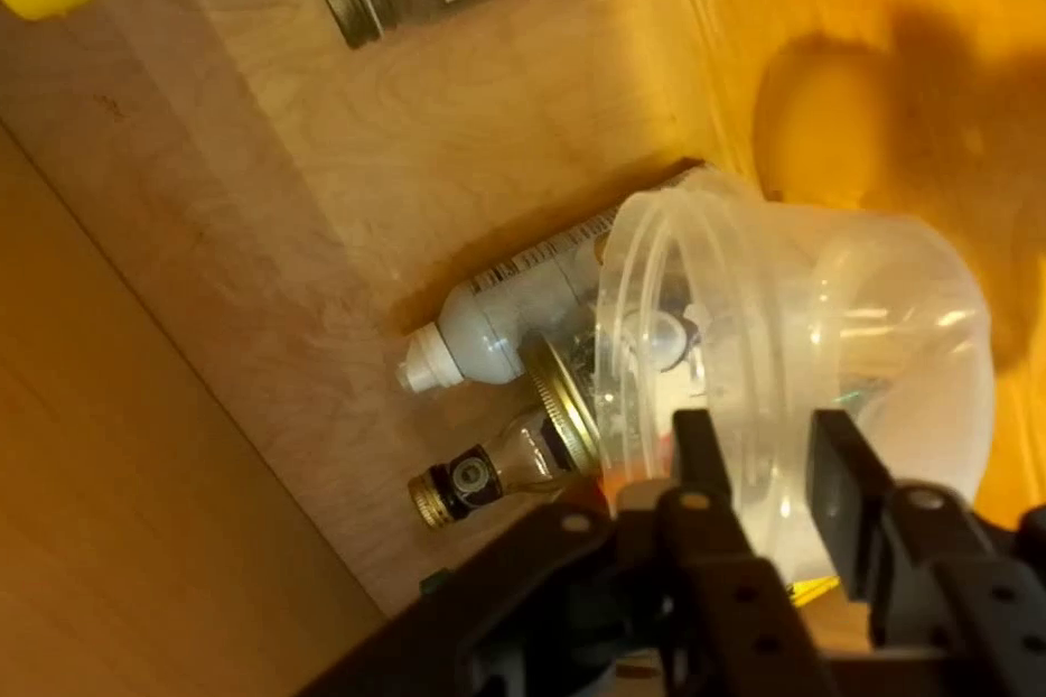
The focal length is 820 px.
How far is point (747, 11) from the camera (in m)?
0.318
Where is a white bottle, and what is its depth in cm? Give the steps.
Pixel: (525, 295)
Opposite edges: (436, 387), (592, 217)
Size in the image = sqrt((592 - 436)^2 + (387 - 217)^2) = 231 px
Actual size: about 11.7 cm
Depth = focal length * actual size / size in the image = 820 * 11.7 / 231 = 41.5 cm
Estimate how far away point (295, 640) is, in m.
0.384
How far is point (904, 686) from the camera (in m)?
0.090
